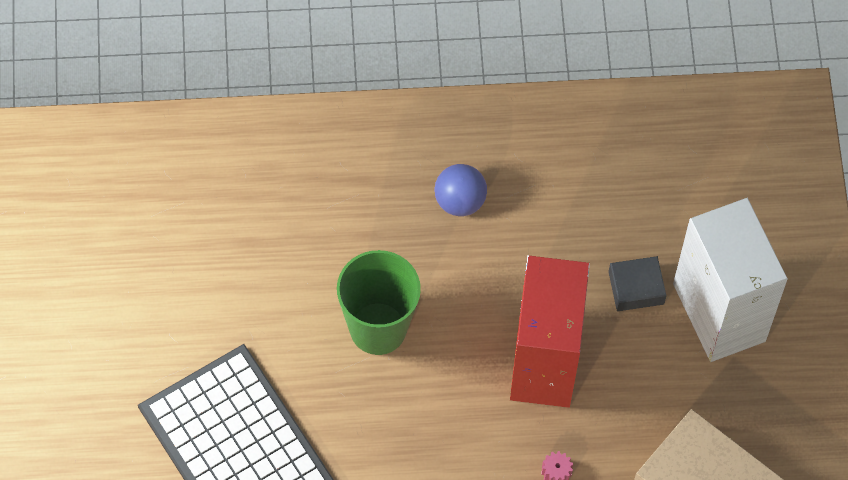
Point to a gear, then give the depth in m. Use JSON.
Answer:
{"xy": [557, 467], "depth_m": 2.895}

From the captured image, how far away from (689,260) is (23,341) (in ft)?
2.325

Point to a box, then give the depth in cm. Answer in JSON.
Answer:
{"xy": [729, 279], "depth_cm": 280.7}

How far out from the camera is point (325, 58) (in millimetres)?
3856

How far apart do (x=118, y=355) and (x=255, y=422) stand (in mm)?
168

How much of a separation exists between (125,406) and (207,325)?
0.125 meters

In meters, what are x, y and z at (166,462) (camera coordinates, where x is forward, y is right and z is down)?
(2.895, -0.268, 0.232)

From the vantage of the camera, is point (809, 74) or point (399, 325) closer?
point (399, 325)

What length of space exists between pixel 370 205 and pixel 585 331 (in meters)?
0.273

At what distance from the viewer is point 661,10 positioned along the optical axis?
3897 mm

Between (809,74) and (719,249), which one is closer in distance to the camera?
(719,249)

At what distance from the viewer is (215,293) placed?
2.975 meters

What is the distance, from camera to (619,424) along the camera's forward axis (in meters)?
2.922

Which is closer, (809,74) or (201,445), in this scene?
(201,445)

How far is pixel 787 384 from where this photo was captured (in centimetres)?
294.4

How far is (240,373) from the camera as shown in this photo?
291.9 centimetres

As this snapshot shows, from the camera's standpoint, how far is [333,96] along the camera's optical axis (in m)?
3.075

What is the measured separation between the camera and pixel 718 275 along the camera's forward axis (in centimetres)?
280.9

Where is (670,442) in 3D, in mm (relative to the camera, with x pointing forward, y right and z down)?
(2867, 254, 209)
